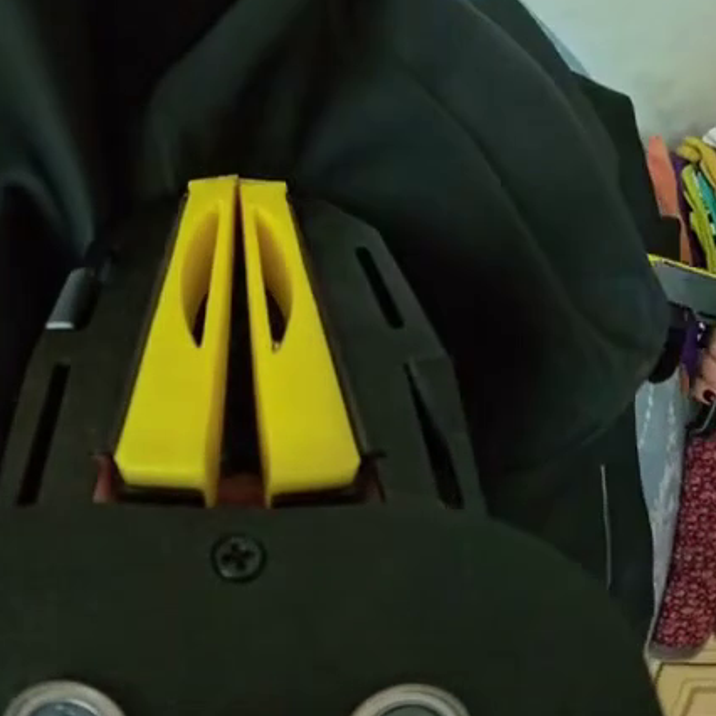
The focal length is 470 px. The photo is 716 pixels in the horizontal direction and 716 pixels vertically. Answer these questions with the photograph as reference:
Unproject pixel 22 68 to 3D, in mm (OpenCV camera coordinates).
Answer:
(-110, -91, 107)

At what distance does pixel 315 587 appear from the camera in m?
0.056

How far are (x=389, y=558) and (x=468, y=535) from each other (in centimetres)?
1.1

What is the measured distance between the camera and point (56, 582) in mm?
48

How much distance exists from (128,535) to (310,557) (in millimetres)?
22

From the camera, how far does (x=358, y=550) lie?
0.196ft

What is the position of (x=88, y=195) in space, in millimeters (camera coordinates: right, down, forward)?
(-85, -48, 126)

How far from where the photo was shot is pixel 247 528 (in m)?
0.059

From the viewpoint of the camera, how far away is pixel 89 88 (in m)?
0.122

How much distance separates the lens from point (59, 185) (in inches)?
5.07

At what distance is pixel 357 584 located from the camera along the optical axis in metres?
0.057

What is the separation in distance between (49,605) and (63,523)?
0.011 m

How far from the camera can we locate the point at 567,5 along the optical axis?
0.617 metres

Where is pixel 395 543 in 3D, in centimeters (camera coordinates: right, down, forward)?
(0.5, 2.4, 6.1)

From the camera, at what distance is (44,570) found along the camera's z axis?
4.9 centimetres
